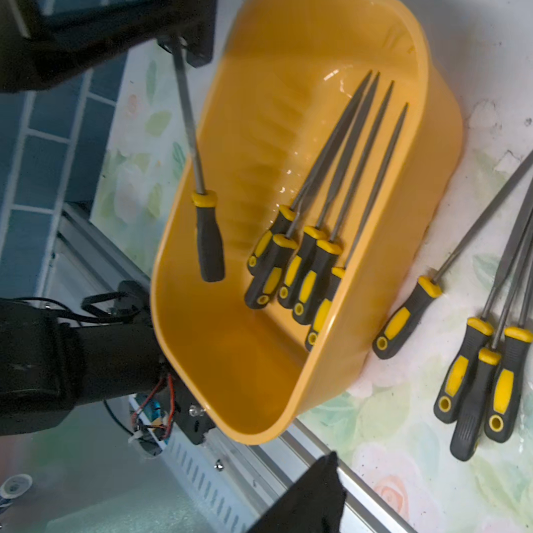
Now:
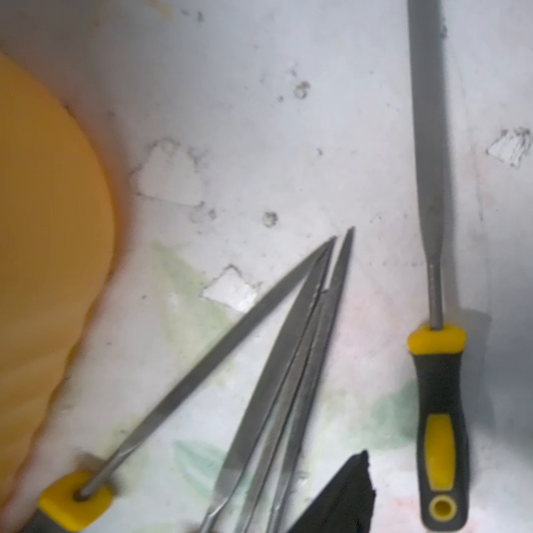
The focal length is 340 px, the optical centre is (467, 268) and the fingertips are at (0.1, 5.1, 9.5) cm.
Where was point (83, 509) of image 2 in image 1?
[434, 288]
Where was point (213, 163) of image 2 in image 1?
[502, 103]
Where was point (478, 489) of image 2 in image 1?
out of view
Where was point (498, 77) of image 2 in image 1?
out of view
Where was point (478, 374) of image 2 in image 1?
out of view
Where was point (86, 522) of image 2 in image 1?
[436, 294]
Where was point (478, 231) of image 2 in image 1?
out of view
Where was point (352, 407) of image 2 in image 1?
out of view
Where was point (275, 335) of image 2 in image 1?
[530, 181]
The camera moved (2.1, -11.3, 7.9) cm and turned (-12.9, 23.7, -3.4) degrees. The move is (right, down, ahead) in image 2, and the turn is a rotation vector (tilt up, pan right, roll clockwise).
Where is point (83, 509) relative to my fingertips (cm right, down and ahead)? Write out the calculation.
Match in image 1: (434, 288)
Lens distortion: small
Without the rotation = (434, 288) rotated by (12.9, -23.7, 3.4) degrees = (276, 200)
Shift in y = 200 - 509 = -309 px
Pixels from centre = 200 - 268 = -68 px
Depth = (focal length * move down - pixels from centre * move ahead) / shift = (340 * (-11.3) - (-68) * 7.9) / (-309) = (-3842 - (-537.2)) / (-309) = -3304.8 / (-309) = 10.7 cm
Right of the camera ~ -12.2 cm
Down from the camera ~ 7.1 cm
Offset = (right, down, depth) - fingertips = (-12.2, 7.1, 10.7) - (0.1, 5.1, 9.5) = (-12.3, 2.0, 1.2) cm
Between the fingers? no
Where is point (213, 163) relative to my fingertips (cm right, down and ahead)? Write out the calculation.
Match in image 1: (502, 103)
Lens distortion: small, but non-square pixels can throw off triangulation
Depth ~ 9.9 cm
Right of the camera ~ -7.4 cm
Down from the camera ~ -2.9 cm
Offset = (right, down, depth) - fingertips = (-7.4, -2.9, 9.9) - (0.1, 5.1, 9.5) = (-7.5, -8.0, 0.4) cm
Between the fingers? no
